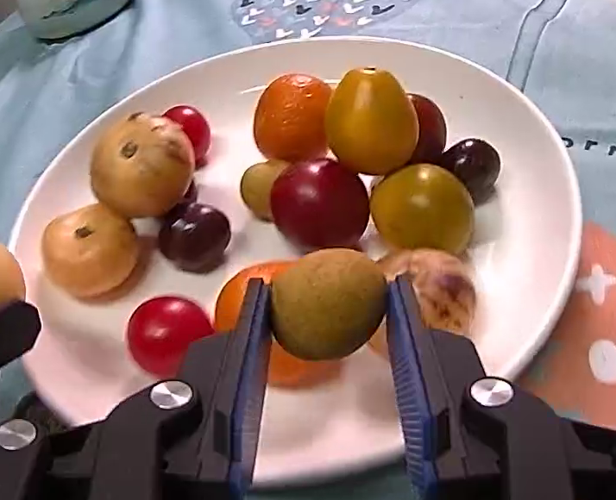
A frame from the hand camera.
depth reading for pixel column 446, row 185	19.5 cm
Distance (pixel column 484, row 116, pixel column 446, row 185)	7.5 cm
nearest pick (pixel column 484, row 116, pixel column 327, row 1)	Pixel column 484, row 116
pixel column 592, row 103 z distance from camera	26.5 cm
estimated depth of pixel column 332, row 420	17.7 cm
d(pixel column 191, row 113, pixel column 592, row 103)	22.7 cm
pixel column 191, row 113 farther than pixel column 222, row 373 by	18.4 cm
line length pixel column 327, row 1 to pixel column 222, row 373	39.7 cm
